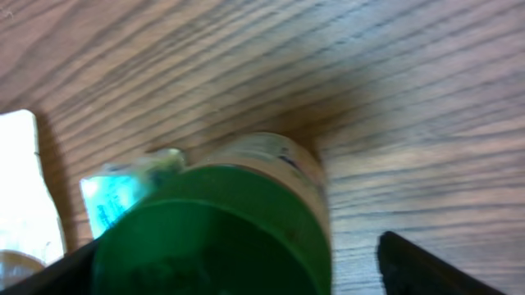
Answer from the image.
Question: In the camera image, is it false that the green-lidded jar isn't on the small teal packet at (113, 188)'s right?
Answer: yes

Question: Counting items across the picture from one side, which side, right or left, should you count from for the small teal packet at (113, 188) to be counted before the green-lidded jar?
Answer: left

Question: If the gripper traveled in a straight line from the camera to each object, which trip would be longer, the green-lidded jar or the small teal packet at (113, 188)?
Answer: the small teal packet

